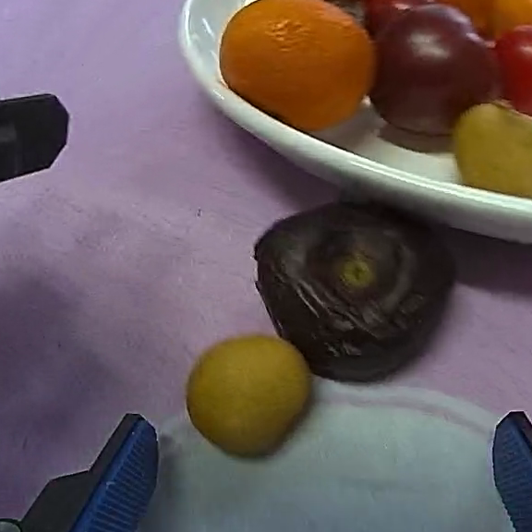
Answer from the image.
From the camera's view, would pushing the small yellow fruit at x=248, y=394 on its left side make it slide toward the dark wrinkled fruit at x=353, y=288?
Yes
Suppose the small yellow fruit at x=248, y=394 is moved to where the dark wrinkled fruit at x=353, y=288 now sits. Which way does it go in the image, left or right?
Right
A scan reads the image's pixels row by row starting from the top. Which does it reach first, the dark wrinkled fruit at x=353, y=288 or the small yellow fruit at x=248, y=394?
The dark wrinkled fruit
